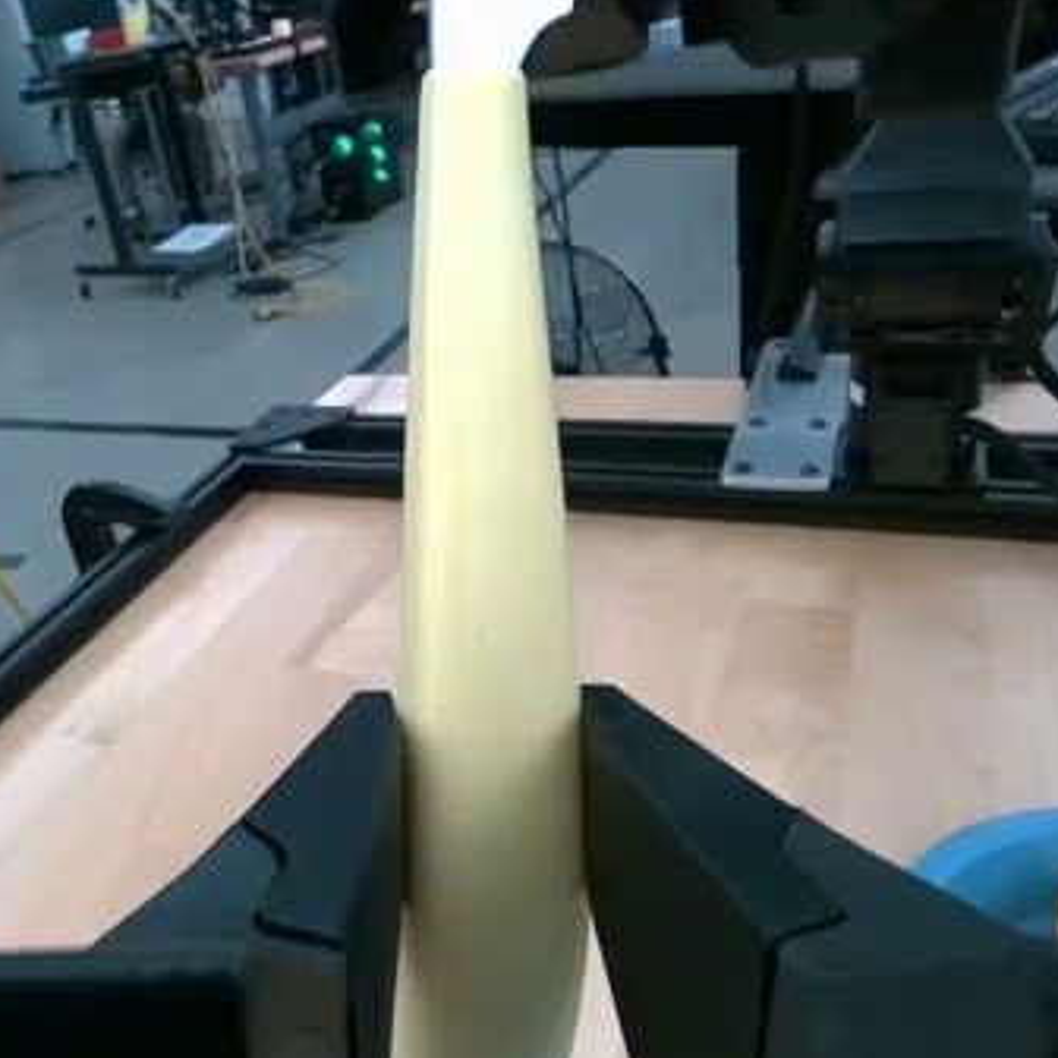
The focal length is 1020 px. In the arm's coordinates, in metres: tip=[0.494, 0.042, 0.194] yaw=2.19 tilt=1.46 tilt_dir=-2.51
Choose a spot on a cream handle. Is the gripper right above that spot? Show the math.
Cream handle: pixel (473, 442)
Where the gripper would land: (473, 724)
Gap right in the image ≈ 0.003 m
Gap up in the image ≈ 0.015 m
Image right, in the arm's axes = (cos(yaw), sin(yaw)) = (cos(2.19), sin(2.19)) = (-0.580, 0.814)
Image up, in the arm's axes = (-sin(yaw), cos(yaw)) = (-0.814, -0.580)
Move = gap right * image right + gap up * image up = 0.003 * (-0.580, 0.814) + 0.015 * (-0.814, -0.580) = (-0.014, -0.006) m
New position = tip + move = (0.494, 0.042) + (-0.014, -0.006) = (0.480, 0.036) m
Length of the move = sqrt((-0.014)^2 + (-0.006)^2) = 0.015 m
Lined up (within 0.02 m)? 0.015 < 0.02, so yes
